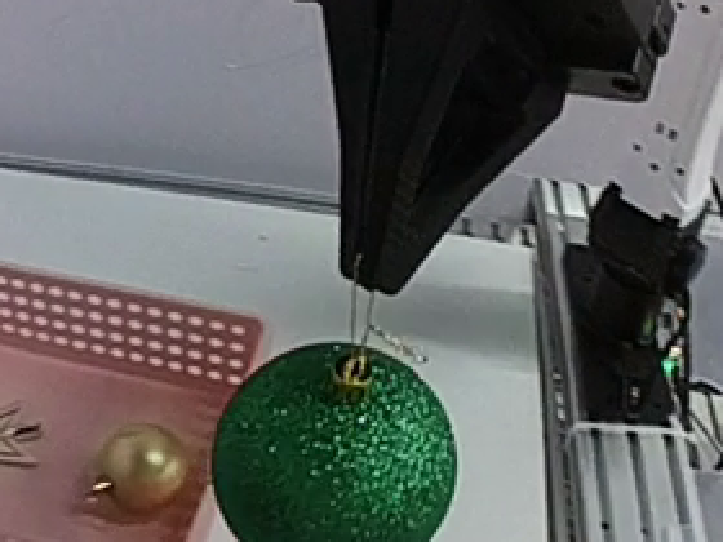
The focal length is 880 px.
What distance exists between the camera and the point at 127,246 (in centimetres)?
74.5

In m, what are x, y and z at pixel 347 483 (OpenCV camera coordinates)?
(-0.004, 0.058, 0.235)

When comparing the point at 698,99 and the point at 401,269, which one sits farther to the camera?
the point at 698,99

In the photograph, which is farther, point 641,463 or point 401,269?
point 641,463

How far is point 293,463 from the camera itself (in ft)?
0.77

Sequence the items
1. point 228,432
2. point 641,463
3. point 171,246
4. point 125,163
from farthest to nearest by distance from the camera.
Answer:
point 125,163 > point 171,246 > point 641,463 > point 228,432

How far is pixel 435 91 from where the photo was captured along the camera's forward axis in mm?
206

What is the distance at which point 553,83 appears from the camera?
23.4 centimetres

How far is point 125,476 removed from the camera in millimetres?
521

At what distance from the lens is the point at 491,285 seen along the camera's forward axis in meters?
0.77

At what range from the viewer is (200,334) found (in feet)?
1.96

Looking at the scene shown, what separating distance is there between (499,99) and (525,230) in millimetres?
626

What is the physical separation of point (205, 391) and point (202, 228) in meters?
0.20

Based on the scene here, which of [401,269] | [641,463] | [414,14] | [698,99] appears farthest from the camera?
[641,463]

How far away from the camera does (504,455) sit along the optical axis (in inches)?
24.52

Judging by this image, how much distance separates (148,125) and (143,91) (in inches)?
1.49

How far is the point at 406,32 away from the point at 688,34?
1.255 ft

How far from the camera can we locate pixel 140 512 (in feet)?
1.75

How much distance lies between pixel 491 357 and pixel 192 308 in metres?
0.25

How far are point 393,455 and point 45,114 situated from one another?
698mm

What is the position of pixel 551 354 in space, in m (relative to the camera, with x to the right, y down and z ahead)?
(0.154, 0.068, 0.701)

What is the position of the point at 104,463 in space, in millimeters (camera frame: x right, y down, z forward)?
(-161, 121, 527)

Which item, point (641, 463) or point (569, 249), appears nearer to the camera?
point (641, 463)
